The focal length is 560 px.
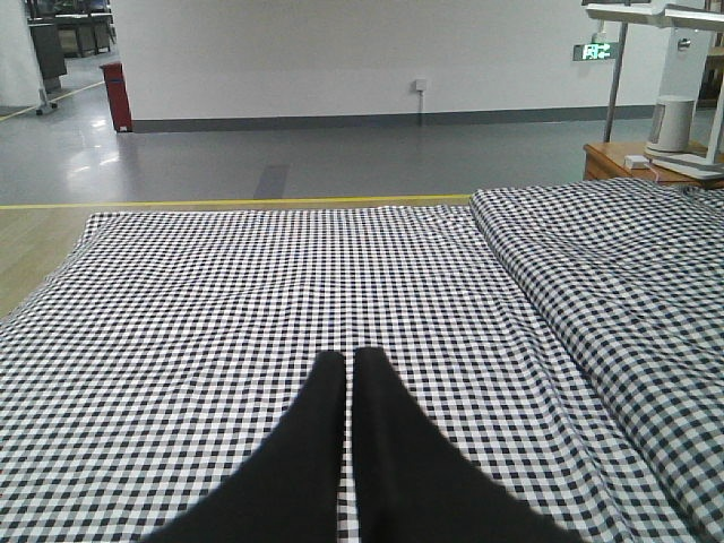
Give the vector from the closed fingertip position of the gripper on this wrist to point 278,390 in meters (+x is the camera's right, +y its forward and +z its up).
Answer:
(-0.100, 0.692, -0.173)

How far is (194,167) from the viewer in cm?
358.5

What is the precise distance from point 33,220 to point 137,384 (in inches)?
94.49

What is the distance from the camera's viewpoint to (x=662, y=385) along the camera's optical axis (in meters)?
0.688

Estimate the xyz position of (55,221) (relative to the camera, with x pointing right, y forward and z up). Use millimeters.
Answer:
(-1445, 2808, 143)

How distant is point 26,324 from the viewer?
1013 mm

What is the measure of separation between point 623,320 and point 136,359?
2.444 feet

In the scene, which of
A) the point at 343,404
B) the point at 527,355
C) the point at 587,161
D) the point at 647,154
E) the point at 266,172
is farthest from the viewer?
the point at 266,172

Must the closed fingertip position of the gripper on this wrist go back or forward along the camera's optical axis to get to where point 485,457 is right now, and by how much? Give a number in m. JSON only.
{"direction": "forward", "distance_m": 0.569}

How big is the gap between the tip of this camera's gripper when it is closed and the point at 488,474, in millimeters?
616

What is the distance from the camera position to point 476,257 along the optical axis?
1198 millimetres

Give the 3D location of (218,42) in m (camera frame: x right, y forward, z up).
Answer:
(-0.951, 4.172, 1.535)

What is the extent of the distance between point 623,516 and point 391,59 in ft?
13.178

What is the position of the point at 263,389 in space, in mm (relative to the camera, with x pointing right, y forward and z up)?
(-123, 815, -203)

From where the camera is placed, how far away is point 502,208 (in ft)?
4.290

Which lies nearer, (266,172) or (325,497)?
(325,497)

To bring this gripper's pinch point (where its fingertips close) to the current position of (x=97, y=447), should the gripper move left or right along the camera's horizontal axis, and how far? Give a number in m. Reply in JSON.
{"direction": "left", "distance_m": 0.317}

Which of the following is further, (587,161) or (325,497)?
(587,161)

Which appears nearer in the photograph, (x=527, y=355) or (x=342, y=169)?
(x=527, y=355)

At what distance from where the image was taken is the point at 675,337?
78.0cm

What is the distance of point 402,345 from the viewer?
0.912 meters

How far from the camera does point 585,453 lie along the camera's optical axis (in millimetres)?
665

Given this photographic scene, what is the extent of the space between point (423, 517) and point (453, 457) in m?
0.015

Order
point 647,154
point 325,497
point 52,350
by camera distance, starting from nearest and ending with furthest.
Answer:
point 325,497 < point 52,350 < point 647,154

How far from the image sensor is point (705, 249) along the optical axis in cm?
101.7

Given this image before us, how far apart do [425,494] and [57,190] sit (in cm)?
363.8

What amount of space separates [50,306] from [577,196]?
1.143m
